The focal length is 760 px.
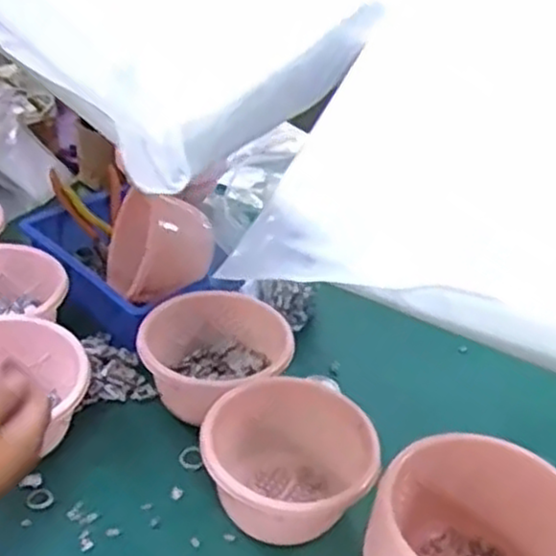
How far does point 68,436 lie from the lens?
2.368 ft

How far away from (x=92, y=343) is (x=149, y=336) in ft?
0.23

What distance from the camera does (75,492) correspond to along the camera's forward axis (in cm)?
68.1

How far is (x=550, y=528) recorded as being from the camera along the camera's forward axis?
551 mm

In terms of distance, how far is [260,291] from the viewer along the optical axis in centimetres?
87.6

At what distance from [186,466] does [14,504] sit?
0.15 meters

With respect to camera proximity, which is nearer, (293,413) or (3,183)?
(293,413)

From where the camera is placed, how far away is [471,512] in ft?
1.97

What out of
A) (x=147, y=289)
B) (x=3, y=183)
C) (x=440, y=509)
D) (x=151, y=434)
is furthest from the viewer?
(x=3, y=183)

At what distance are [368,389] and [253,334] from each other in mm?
172

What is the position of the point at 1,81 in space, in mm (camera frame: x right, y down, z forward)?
(-432, -307, 1208)

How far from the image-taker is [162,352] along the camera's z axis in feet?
2.64

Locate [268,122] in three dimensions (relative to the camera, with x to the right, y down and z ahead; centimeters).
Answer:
(-0.3, -5.8, 28.7)

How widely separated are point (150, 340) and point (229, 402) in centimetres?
14.7

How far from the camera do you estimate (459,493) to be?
0.60 meters

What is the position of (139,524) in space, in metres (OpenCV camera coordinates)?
(-0.122, 0.217, 0.662)

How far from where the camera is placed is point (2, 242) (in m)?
0.87

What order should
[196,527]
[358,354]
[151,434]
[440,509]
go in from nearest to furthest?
[440,509], [196,527], [151,434], [358,354]

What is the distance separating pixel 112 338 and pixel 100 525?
236 millimetres

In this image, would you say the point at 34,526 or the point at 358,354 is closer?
the point at 34,526

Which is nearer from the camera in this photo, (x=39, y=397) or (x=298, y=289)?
(x=39, y=397)

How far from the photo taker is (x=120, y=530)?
0.66 metres

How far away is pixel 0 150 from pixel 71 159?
117 millimetres
